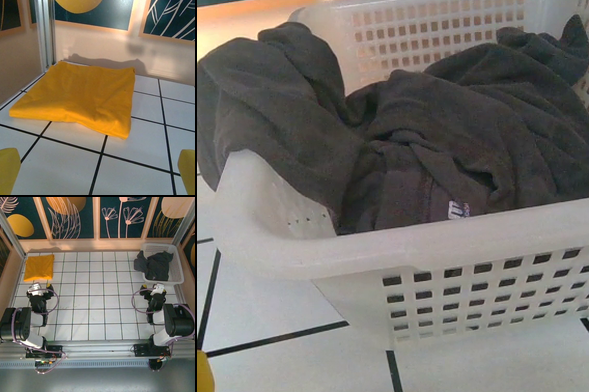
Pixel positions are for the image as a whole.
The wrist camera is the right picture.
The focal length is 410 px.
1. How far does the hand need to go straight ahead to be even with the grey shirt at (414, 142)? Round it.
Approx. 16 centimeters.
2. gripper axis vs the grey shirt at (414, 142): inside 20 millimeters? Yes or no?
Yes
